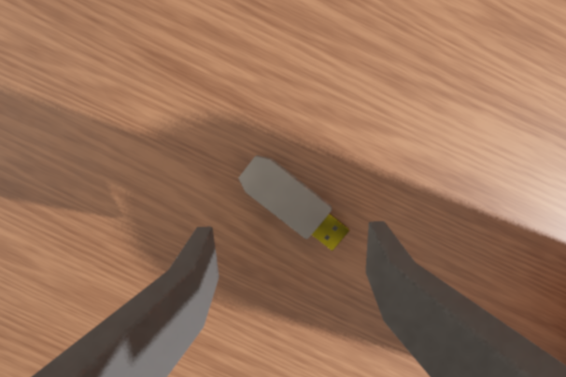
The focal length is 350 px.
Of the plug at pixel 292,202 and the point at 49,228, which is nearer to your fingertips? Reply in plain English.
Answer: When the plug at pixel 292,202 and the point at 49,228 are compared by distance to the fingertips, the closer is the plug at pixel 292,202.
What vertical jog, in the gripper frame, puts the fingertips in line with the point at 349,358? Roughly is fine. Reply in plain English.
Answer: In the tool frame, the up-or-down offset from the tool line to the point at 349,358 is 0.07 metres down.
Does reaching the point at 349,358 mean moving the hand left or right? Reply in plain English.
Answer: The lateral correction needed for the point at 349,358 is to the right.
